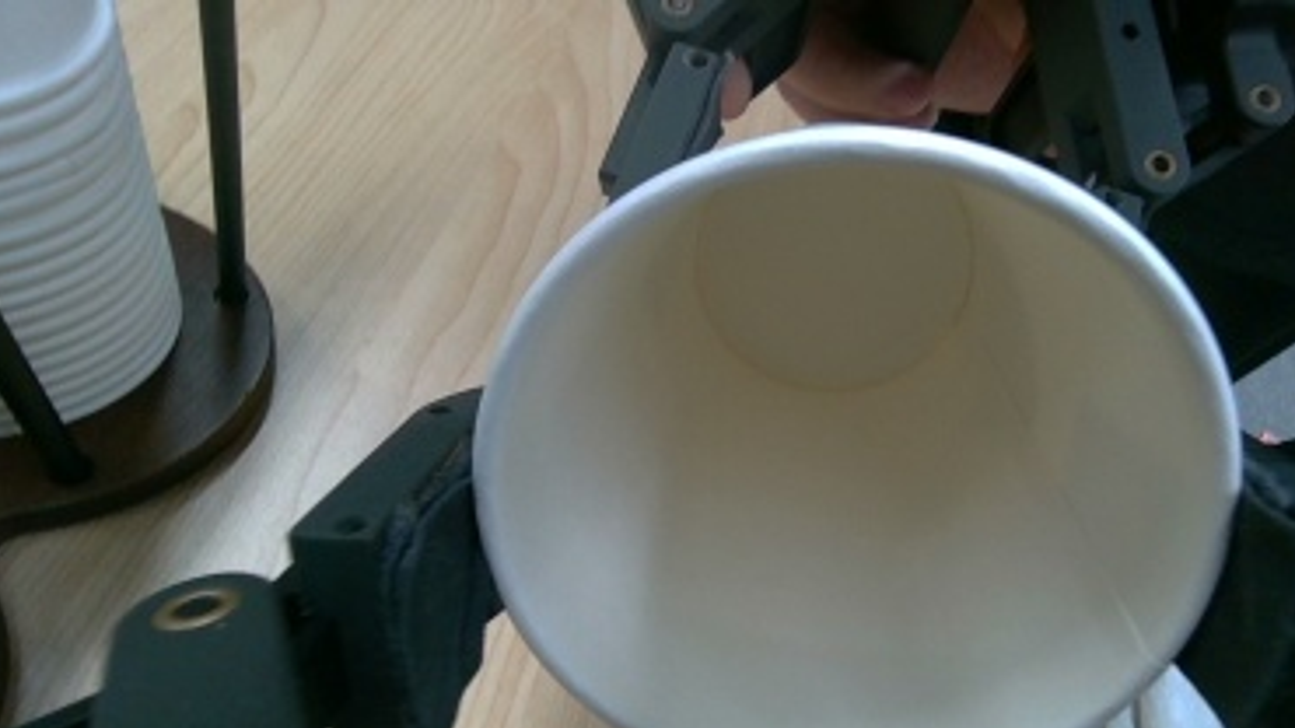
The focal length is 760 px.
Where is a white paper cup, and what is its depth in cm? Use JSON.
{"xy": [855, 463], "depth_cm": 12.4}
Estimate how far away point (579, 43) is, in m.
0.388
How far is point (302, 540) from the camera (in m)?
0.065
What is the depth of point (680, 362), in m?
0.125
